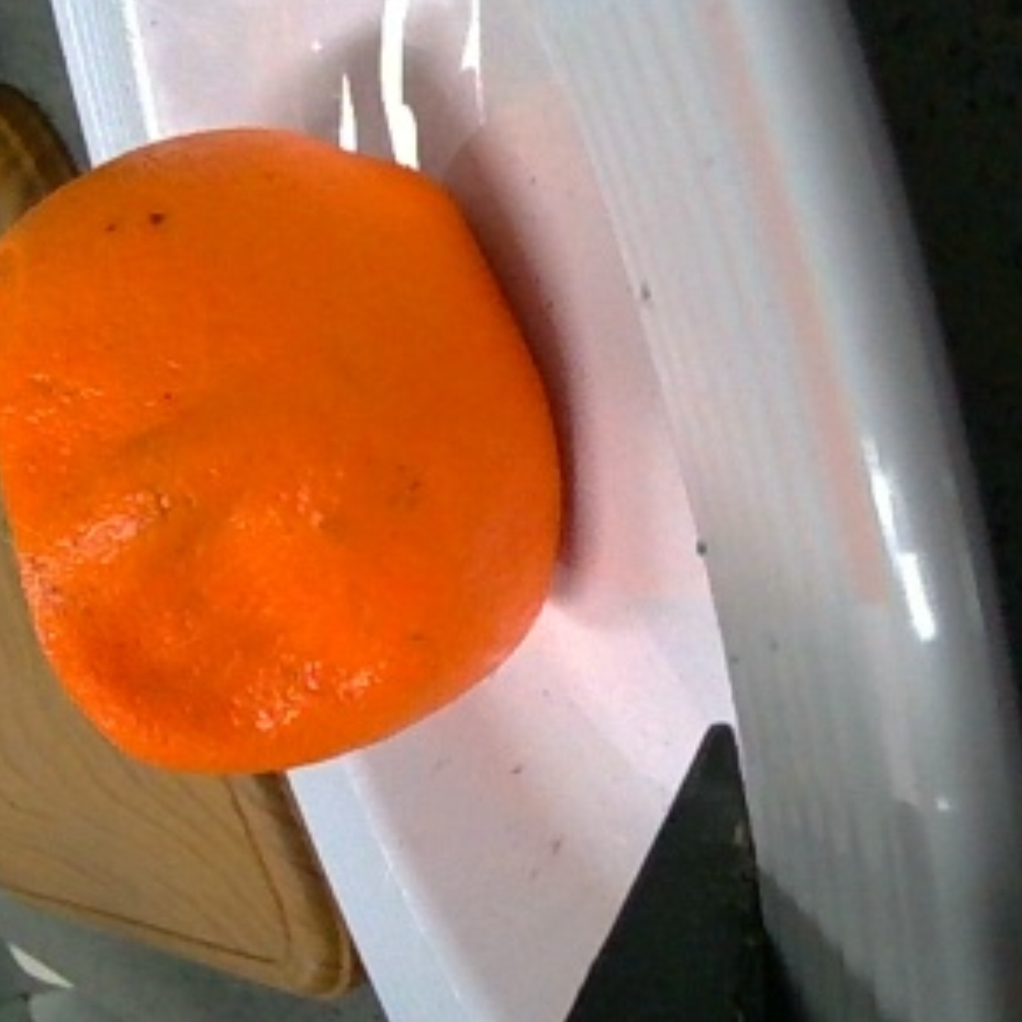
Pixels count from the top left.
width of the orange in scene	5.9 cm.
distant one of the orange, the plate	The orange.
